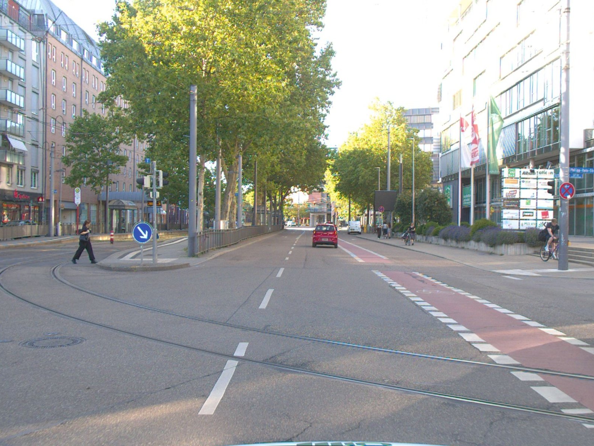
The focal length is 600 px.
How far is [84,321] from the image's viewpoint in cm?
945

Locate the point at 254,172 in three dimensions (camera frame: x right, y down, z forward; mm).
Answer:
(-4665, -5339, 66651)

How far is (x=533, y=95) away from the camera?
152 ft

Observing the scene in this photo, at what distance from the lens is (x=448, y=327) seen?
8832 mm

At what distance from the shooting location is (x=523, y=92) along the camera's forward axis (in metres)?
48.7

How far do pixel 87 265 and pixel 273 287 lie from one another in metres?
9.47

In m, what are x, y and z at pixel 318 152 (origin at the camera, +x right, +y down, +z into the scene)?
(2.74, -8.61, 76.62)

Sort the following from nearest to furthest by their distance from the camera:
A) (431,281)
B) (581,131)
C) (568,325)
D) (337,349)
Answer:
(337,349) < (568,325) < (431,281) < (581,131)

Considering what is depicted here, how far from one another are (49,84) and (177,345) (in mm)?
72201

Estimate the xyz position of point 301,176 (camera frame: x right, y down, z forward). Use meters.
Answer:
(0.60, -5.66, 76.20)

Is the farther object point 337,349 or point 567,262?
point 567,262

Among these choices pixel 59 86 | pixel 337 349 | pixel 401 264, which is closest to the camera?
pixel 337 349

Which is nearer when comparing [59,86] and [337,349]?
[337,349]

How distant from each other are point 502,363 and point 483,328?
2177 mm

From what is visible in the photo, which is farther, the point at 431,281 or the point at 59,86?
the point at 59,86

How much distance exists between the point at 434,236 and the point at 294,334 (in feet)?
126

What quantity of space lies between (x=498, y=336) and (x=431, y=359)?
1.93 m

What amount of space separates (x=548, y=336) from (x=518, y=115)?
45.2 metres

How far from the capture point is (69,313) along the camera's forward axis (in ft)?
33.9

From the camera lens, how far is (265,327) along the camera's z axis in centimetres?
889

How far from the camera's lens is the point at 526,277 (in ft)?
62.6

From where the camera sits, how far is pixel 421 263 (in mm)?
24299

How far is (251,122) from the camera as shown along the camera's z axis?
26943 millimetres
